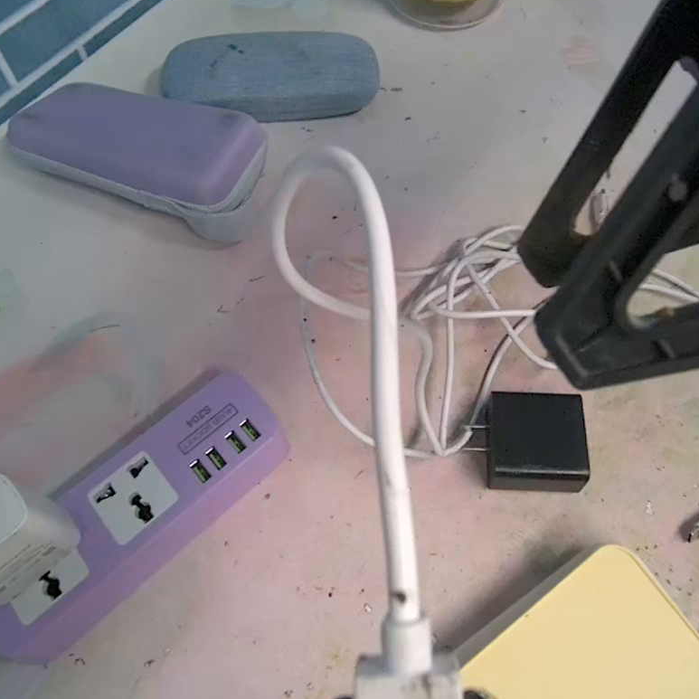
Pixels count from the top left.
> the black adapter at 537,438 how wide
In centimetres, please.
~5.2 centimetres.
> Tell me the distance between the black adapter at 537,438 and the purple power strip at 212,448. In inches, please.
~6.6 inches.
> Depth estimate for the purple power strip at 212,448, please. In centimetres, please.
~31.1 centimetres.
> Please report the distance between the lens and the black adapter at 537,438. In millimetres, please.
~320 millimetres.
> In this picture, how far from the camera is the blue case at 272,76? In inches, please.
~17.1 inches.
